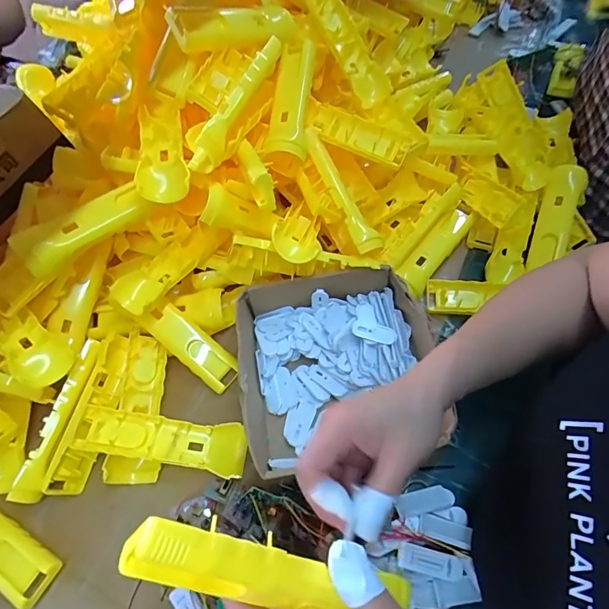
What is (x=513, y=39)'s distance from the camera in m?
0.794

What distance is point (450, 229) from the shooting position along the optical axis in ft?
1.831

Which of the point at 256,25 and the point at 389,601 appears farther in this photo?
the point at 256,25

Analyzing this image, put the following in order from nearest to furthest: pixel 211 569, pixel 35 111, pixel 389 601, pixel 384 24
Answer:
1. pixel 211 569
2. pixel 389 601
3. pixel 35 111
4. pixel 384 24

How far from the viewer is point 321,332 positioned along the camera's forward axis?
479mm

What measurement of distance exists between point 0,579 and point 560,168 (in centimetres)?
75.4

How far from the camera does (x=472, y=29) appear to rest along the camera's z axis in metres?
0.786

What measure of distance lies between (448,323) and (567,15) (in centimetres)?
73.6

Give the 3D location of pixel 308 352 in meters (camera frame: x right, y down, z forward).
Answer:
(0.005, 0.053, 0.471)

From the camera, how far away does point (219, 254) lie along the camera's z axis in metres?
0.517

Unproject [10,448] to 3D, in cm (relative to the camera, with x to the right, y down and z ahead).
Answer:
(-30.2, 14.8, 43.2)

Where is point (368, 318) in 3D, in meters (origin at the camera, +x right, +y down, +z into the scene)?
(0.072, 0.016, 0.474)

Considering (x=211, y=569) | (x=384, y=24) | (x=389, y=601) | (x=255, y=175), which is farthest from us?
(x=384, y=24)

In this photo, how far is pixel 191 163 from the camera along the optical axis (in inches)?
16.57

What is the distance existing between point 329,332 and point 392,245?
0.156 metres

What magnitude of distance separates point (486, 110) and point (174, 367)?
22.54 inches

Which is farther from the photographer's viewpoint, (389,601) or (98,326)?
(98,326)

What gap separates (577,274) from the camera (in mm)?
358

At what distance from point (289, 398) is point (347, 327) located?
0.101m

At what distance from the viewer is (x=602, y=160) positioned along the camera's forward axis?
55.1 cm

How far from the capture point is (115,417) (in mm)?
412

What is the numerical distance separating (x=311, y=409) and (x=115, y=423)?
0.197 metres

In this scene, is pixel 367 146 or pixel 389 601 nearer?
pixel 389 601
